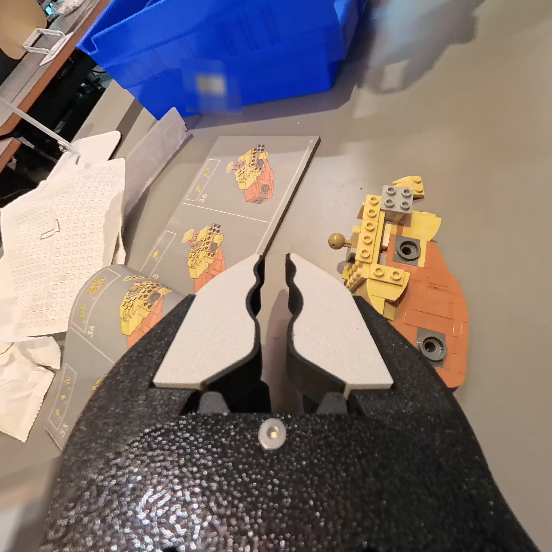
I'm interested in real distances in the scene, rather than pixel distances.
Operator: From the spot at pixel <25, 246>, how far is the spot at pixel <500, 206>?
Robot: 44 cm
Operator: How far is the spot at pixel <221, 450> from me, looking through this camera?
Robot: 5 cm
Operator: What depth would a depth sensor at the camera report for the spot at pixel <269, 326>?
Robot: 17 cm
Operator: Which is the far one, the spot at pixel <345, 300> or the spot at pixel <36, 446>?
Robot: the spot at pixel <36, 446>
Operator: Which lies at the greater depth: the spot at pixel <168, 26> or the spot at pixel <500, 206>?
Robot: the spot at pixel <168, 26>
Operator: What's the camera's distance to the spot at pixel <25, 246>?
Robot: 27 cm
Operator: How distant is the spot at pixel <168, 26> from the spot at pixel <36, 446>?
Robot: 40 cm
